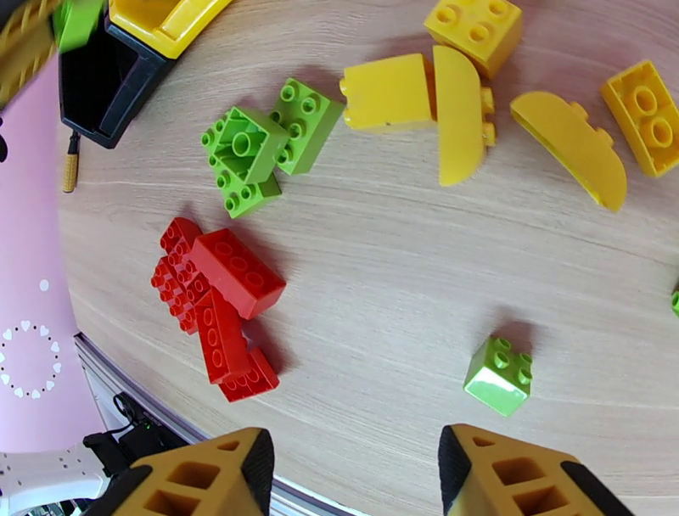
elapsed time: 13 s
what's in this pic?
A wrist or gripper camera view looking down at toy bricks grouped by colour on a light wood-grain surface, with gripper fingers at the bottom edge.

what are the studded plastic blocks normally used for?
They're normally clicked together to build toy models.

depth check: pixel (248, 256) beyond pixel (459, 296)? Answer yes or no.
yes

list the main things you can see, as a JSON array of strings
["red toy bricks", "green toy bricks", "yellow toy bricks", "yellow curved toy pieces", "wood-grain surface", "tan and black gripper fingers", "pink surface with white hearts", "black and yellow object"]

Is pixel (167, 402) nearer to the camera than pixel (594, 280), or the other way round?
pixel (594, 280)

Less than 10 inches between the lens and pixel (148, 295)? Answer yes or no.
no

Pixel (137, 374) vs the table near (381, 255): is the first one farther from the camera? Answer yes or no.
yes

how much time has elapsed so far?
13 seconds have elapsed.

